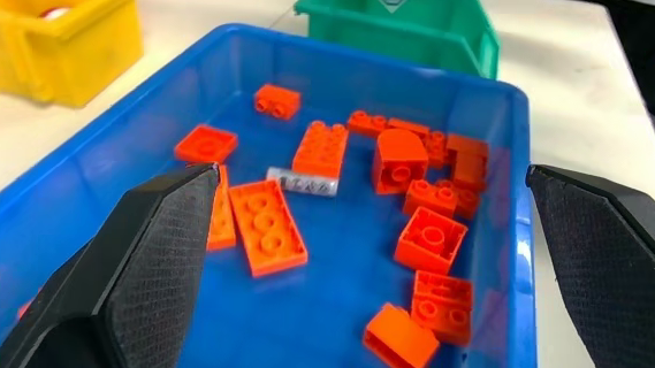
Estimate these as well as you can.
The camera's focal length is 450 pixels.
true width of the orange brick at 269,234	3.1 centimetres
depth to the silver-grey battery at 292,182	28.9 centimetres
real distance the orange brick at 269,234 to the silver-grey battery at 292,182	4.5 centimetres
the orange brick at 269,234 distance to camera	25.3 centimetres
